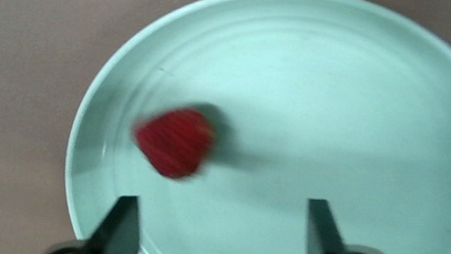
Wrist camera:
from the fingertips, is the red strawberry under 92 mm away yes
To get the tool pointing straight at the pale green plate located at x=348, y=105, which way do I go and by how much? Use mm. Digits only. Positive means right and down. 54, -44
remaining end effector advance to the pale green plate? Use mm. Digits only. 30
